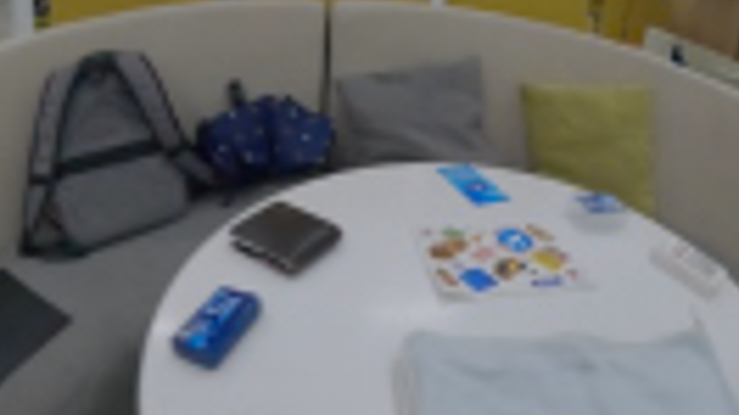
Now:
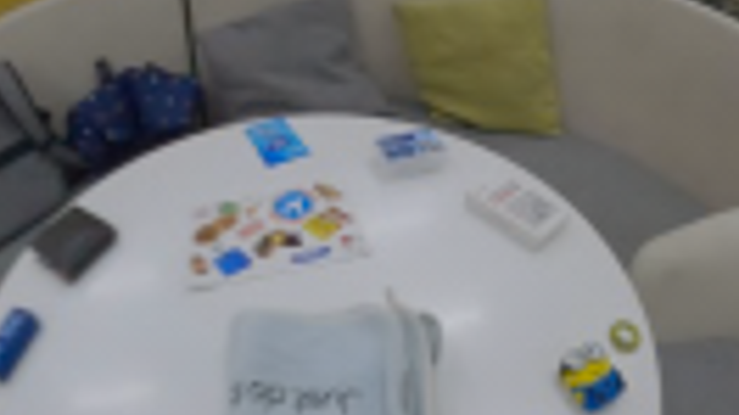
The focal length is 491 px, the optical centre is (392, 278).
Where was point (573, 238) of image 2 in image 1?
[730, 293]
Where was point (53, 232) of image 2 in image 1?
[259, 222]
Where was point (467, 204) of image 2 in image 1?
[652, 257]
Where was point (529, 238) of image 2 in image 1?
[703, 288]
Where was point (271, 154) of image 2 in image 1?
[474, 194]
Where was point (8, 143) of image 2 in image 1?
[131, 138]
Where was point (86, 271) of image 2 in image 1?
[309, 266]
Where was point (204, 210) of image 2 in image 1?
[429, 231]
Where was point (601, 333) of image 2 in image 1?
out of view
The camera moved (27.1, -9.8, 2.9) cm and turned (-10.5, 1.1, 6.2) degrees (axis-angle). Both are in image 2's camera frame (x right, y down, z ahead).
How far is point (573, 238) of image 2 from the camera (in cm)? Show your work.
In image 1: (730, 293)
Lens distortion: too large to triangulate
Estimated depth ≈ 59.8 cm
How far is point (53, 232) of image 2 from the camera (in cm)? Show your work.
In image 1: (259, 222)
Lens distortion: too large to triangulate
Estimated depth ≈ 54.7 cm
